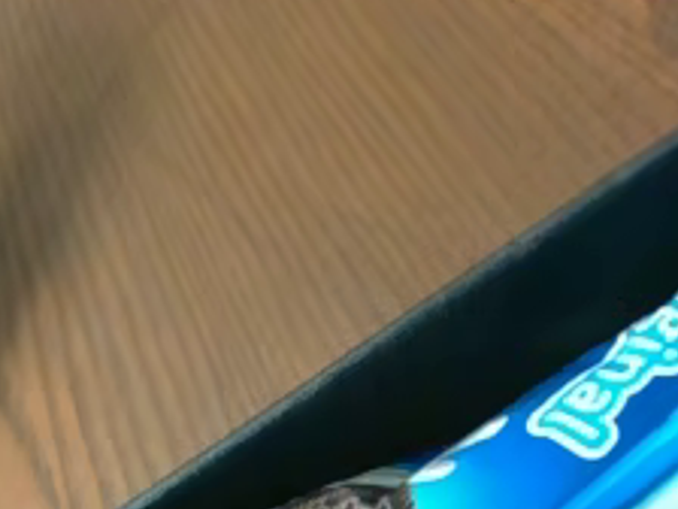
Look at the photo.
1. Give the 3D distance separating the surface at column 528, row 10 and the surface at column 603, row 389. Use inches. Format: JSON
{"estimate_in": 6.1}
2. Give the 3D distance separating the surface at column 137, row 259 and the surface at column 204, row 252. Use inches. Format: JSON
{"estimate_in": 1.0}
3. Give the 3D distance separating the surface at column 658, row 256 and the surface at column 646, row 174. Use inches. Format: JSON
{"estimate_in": 0.4}
